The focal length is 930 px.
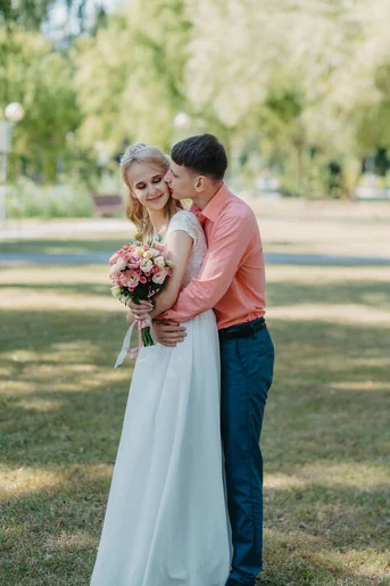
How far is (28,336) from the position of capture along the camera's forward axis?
33.1 ft

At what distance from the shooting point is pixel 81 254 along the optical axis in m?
19.8

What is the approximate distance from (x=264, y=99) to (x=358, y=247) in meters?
15.8

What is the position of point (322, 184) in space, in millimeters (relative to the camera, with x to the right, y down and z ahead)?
(8934, -7576, 65429)

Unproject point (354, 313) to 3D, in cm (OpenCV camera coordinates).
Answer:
(213, 27, 1248)

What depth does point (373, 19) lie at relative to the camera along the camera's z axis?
1120 inches

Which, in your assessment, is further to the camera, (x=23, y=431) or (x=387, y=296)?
(x=387, y=296)

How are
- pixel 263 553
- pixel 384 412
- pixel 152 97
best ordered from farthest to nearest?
pixel 152 97 → pixel 384 412 → pixel 263 553

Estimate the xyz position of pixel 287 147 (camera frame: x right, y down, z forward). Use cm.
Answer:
(573, -905, 5806)

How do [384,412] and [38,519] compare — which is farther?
[384,412]

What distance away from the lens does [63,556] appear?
4.31 meters

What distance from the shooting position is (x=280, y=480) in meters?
5.61

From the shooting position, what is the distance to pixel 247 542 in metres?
3.79

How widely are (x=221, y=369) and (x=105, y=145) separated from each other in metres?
48.2

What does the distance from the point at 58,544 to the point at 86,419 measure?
2358 mm

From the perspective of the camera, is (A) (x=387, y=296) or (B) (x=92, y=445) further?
(A) (x=387, y=296)

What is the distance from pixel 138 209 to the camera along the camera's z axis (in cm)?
387

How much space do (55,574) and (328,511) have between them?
1.68 m

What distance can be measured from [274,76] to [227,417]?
110 feet

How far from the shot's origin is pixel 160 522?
3.61 metres

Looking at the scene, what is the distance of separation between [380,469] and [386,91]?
29449mm

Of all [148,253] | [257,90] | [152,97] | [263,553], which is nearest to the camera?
[148,253]

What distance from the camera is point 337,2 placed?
32762mm
